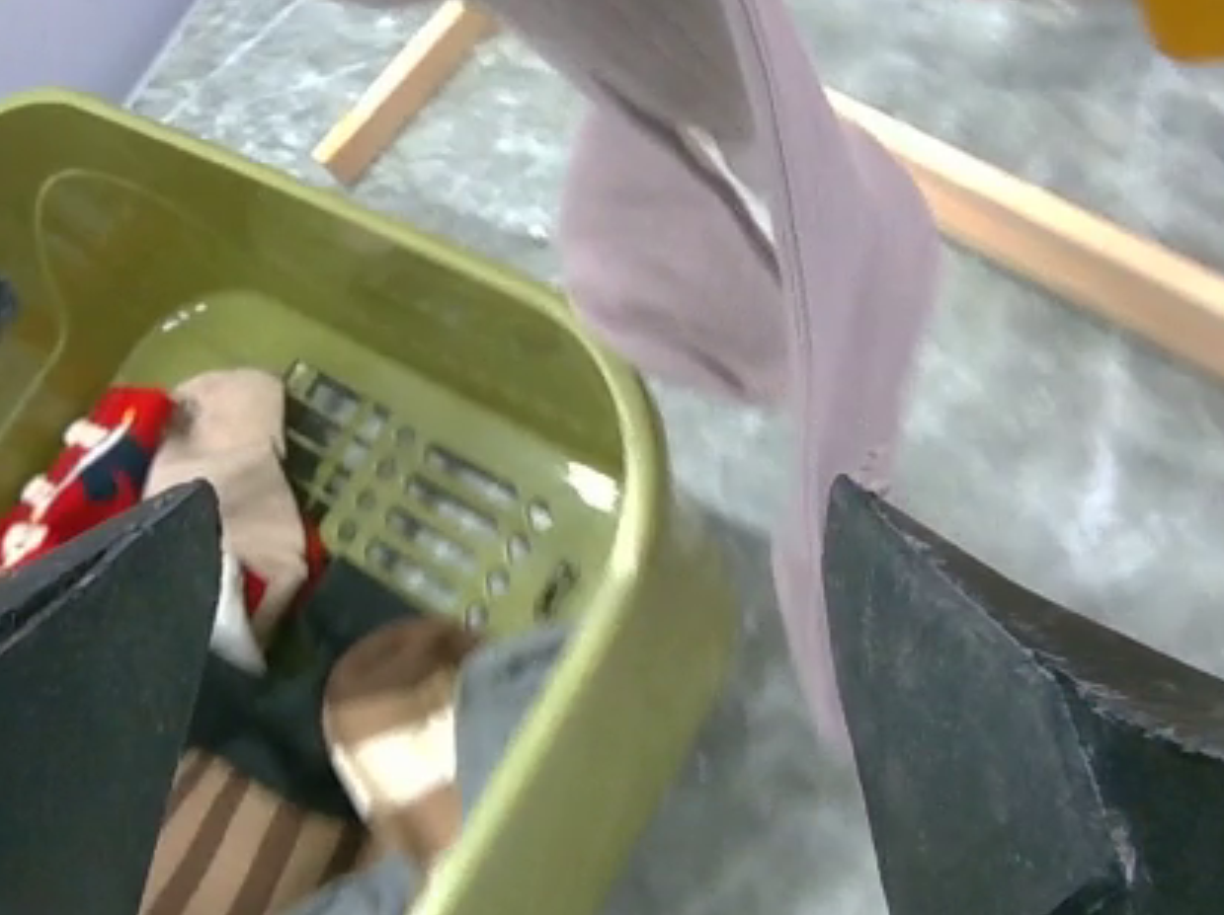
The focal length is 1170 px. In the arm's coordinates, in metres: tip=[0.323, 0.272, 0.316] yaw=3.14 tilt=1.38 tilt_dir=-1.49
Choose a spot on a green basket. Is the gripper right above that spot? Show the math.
Green basket: pixel (478, 457)
Where the gripper would land: (902, 808)
Gap right in the picture ≈ -0.153 m
Gap up in the picture ≈ 0.146 m
Picture right, in the arm's axes = (cos(yaw), sin(yaw)) = (cos(3.14), sin(3.14)) = (-1.000, 0.002)
Picture up, in the arm's axes = (-sin(yaw), cos(yaw)) = (-0.002, -1.000)
Move = gap right * picture right + gap up * picture up = -0.153 * (-1.000, 0.002) + 0.146 * (-0.002, -1.000) = (0.153, -0.146) m
Goal = tip + move = (0.323, 0.272) + (0.153, -0.146) = (0.476, 0.126) m
Distance to move = sqrt(0.153^2 + (-0.146)^2) = 0.211 m
Lined up (within 0.02 m)? 0.211 >= 0.02, so no
